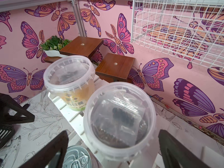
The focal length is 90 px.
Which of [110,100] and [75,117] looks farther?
[75,117]

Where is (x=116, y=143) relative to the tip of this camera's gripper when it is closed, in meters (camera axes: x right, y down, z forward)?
(0.001, -0.006, -0.022)

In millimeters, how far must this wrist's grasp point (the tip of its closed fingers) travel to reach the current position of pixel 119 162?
45

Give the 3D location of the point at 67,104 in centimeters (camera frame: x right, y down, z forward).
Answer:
(-6.8, 2.9, 14.8)

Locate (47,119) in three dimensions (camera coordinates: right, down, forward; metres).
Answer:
(-0.311, 0.160, 0.466)

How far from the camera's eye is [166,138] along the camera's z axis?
8.1 centimetres

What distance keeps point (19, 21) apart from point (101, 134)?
63.5cm

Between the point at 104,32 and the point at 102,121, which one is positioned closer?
the point at 102,121

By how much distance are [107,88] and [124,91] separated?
1.9 cm

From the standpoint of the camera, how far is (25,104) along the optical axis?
1.688 ft

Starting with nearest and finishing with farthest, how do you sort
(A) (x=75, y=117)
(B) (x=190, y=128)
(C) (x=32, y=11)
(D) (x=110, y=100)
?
1. (D) (x=110, y=100)
2. (A) (x=75, y=117)
3. (B) (x=190, y=128)
4. (C) (x=32, y=11)

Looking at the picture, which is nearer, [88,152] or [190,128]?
[88,152]

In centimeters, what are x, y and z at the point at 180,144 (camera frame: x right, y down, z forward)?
(5.4, 4.4, 7.4)

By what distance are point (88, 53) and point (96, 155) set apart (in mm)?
341

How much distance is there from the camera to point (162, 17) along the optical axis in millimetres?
314

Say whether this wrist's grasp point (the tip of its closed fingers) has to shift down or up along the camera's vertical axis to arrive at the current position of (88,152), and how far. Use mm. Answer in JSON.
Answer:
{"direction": "down", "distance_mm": 73}

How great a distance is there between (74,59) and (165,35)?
337 mm

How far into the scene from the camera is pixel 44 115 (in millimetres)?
481

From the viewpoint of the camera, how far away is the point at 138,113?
0.295ft

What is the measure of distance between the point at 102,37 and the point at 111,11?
0.155 meters

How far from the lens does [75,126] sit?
0.151m

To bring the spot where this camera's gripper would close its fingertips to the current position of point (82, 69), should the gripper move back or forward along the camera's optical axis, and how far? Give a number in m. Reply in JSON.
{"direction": "forward", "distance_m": 0.043}

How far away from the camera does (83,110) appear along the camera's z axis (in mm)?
166

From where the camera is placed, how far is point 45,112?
1.606 ft

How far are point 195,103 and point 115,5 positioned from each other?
509 millimetres

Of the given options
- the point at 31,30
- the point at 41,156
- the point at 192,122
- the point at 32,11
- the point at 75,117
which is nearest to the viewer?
the point at 41,156

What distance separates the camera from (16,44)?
1.537 ft
